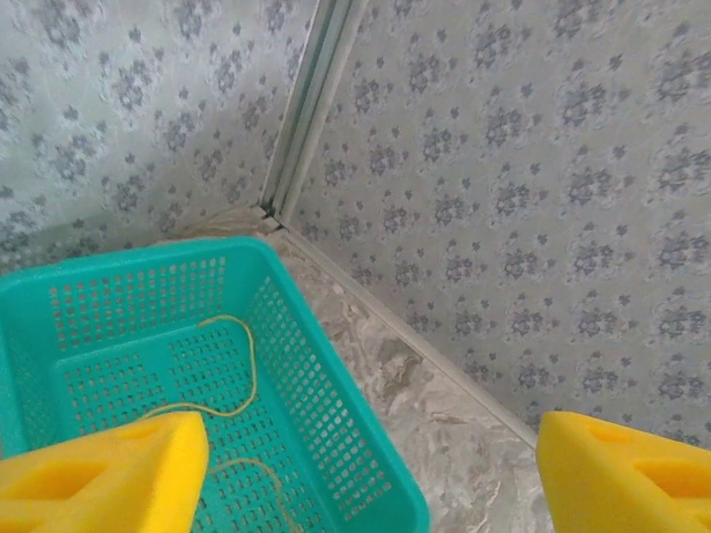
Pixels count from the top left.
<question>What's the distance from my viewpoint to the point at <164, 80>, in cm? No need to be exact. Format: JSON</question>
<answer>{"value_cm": 44}</answer>
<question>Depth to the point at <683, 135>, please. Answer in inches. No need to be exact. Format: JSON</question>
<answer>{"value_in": 17}</answer>
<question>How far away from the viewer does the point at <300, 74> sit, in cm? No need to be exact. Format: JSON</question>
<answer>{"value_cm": 60}</answer>
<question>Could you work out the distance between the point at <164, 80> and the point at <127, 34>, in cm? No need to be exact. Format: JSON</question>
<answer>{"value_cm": 6}</answer>
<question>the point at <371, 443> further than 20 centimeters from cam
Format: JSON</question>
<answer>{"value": true}</answer>
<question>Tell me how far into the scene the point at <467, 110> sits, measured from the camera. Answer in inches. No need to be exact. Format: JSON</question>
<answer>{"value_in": 21}</answer>
